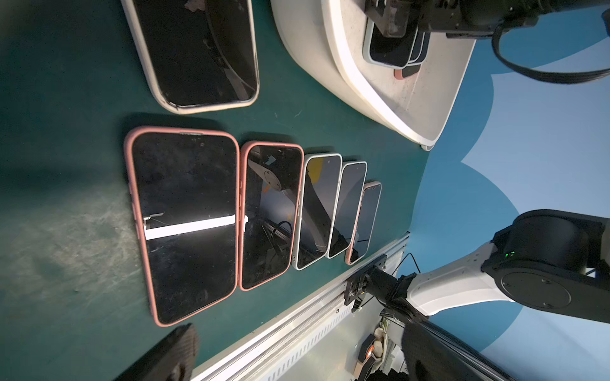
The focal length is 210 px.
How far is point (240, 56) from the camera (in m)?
0.154
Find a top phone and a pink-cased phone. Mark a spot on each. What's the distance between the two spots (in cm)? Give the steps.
Top phone: pixel (272, 162), depth ≈ 20.5 cm
Pink-cased phone: pixel (147, 129), depth ≈ 12.9 cm
Difference in the image plane ≈ 6.5 cm
Depth difference = 20.5 − 12.9 = 7.6 cm
Total distance = √(difference in the image plane² + depth difference²) = √(6.5² + 7.6²) = 10.0 cm
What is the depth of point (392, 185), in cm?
48.4
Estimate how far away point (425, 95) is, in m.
0.359
